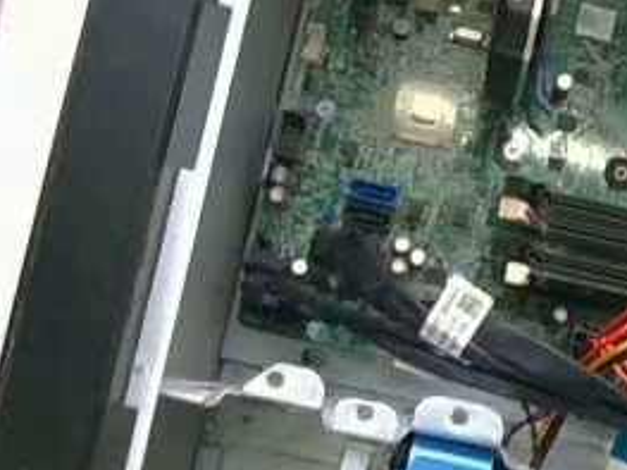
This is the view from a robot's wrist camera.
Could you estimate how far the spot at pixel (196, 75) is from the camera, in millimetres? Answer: Approximately 185 mm.
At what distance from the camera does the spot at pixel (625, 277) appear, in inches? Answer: Approximately 12.2 in.
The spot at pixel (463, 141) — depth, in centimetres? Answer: Approximately 33.5 cm.
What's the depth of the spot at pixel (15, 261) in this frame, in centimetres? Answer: Approximately 36.6 cm.
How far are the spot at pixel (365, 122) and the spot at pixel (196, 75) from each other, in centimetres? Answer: Approximately 15.9 cm.
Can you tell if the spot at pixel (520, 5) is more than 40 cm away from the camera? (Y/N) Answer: N.
